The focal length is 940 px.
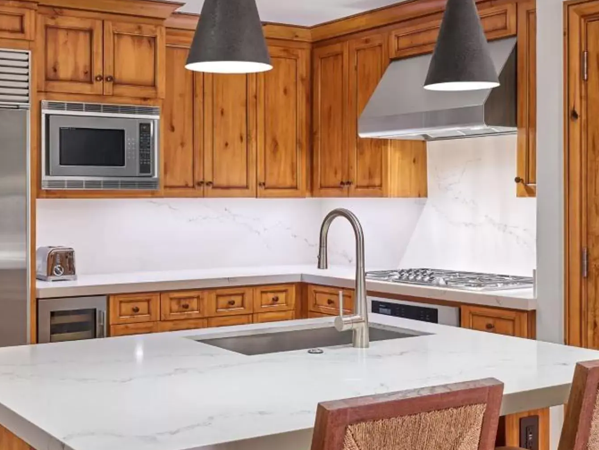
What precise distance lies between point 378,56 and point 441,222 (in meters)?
1.02

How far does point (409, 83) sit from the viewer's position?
4.81 meters

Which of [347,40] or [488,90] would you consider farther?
[347,40]

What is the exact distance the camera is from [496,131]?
4466 mm

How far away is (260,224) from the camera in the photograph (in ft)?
19.0

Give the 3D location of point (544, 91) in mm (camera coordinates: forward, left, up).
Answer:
(3956, -988, 538)

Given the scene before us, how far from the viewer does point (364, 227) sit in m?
5.81

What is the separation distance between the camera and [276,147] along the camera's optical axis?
551 cm

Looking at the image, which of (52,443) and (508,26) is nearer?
(52,443)

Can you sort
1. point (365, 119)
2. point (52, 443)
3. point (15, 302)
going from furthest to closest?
point (365, 119), point (15, 302), point (52, 443)

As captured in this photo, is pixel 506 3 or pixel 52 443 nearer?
pixel 52 443

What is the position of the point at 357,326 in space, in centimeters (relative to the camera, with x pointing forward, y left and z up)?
(272, -17, -29)

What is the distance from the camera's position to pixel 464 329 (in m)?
3.33

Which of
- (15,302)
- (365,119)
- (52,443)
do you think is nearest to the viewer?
(52,443)

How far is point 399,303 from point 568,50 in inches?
55.8

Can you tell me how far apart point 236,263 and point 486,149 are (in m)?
1.62

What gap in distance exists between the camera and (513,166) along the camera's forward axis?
16.3 ft

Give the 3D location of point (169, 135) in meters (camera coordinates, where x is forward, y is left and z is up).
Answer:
(5.09, 0.71, 0.49)

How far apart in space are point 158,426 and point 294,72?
4043mm

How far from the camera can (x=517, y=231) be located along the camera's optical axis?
4.97 metres

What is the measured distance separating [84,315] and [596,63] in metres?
2.54

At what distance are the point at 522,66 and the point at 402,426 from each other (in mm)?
2990

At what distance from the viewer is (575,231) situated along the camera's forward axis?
3.83 metres
